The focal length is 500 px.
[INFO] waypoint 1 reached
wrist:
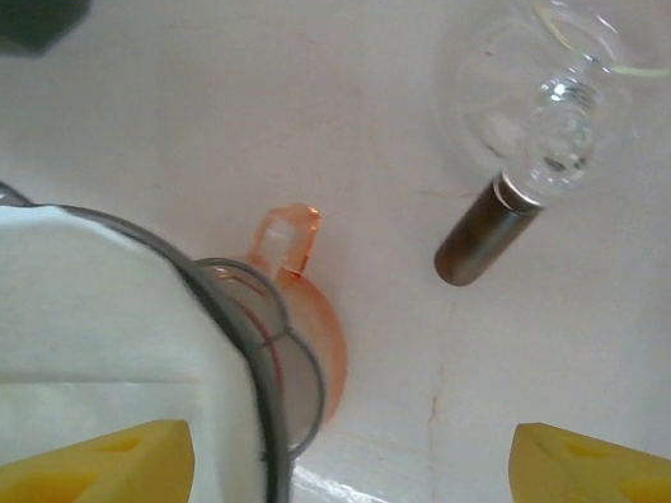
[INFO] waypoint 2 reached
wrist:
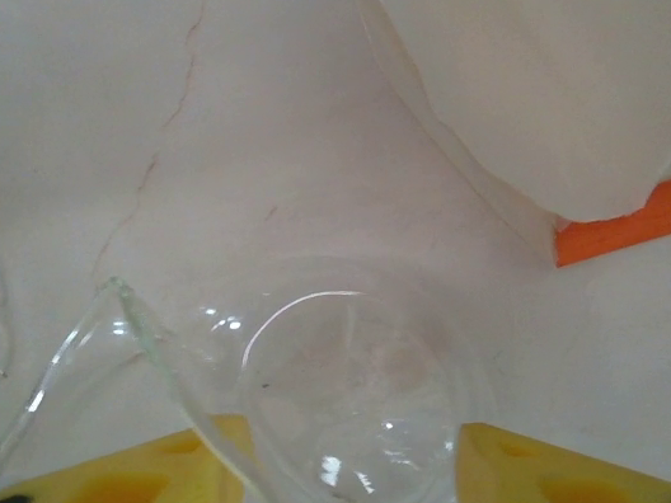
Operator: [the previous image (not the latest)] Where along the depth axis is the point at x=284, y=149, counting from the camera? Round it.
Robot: 27 centimeters
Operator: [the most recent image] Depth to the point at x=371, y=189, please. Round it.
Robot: 18 centimeters
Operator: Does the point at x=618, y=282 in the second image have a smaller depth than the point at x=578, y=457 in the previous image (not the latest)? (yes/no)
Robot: no
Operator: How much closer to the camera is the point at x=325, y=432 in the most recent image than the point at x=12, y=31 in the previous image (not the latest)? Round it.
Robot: 8 centimeters
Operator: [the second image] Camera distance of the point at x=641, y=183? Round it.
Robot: 14 centimeters
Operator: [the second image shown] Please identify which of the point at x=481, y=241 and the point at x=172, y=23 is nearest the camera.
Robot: the point at x=481, y=241
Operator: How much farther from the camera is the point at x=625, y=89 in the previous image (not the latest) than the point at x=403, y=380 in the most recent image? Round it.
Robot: 8 centimeters
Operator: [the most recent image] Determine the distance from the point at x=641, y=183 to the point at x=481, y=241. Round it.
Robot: 5 centimeters
